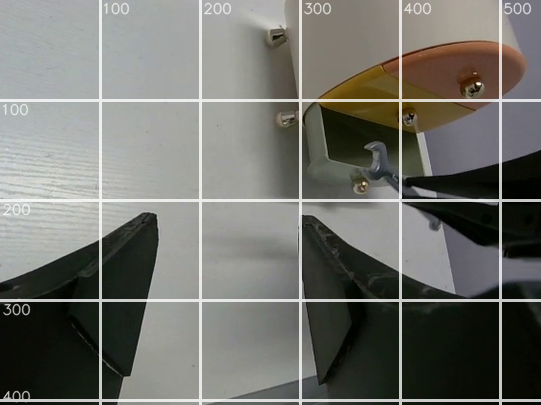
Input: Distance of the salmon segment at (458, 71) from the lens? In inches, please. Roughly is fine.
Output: That's 14 inches.
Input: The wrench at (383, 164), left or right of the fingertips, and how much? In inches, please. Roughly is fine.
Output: Maybe 5 inches to the right.
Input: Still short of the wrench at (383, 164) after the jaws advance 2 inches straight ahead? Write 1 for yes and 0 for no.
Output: 1
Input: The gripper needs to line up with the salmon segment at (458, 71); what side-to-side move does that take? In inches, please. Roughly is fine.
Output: About 9 inches to the right, I think.
